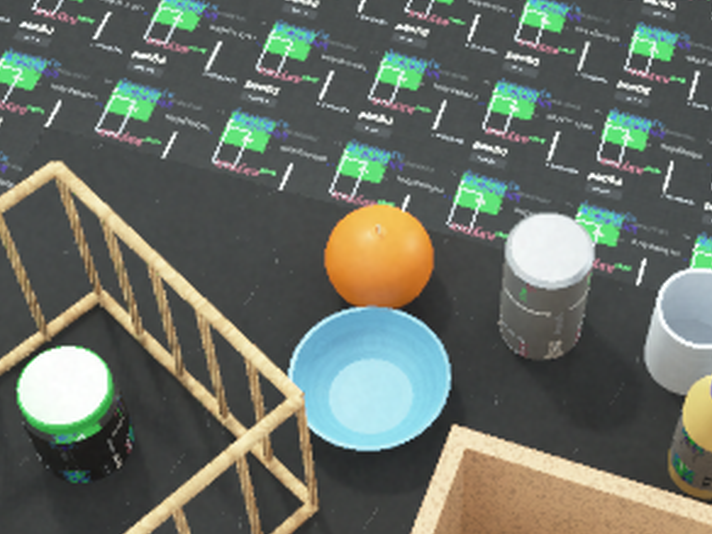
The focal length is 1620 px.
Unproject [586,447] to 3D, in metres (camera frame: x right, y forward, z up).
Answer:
(0.177, 1.240, -0.140)

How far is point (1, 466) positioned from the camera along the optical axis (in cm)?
125.2

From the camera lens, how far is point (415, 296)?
1282 millimetres

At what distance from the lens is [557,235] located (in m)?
1.196

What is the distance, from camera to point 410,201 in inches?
86.44

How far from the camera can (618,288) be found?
1310 millimetres

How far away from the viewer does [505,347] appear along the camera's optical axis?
4.221ft

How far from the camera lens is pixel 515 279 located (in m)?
1.191

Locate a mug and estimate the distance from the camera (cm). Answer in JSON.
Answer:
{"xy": [698, 320], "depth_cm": 128.8}

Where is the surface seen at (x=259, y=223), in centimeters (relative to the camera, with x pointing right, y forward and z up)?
(-7.7, 135.4, 3.6)

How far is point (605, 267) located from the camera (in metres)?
2.133

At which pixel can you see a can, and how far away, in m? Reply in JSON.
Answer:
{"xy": [544, 286], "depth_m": 1.177}
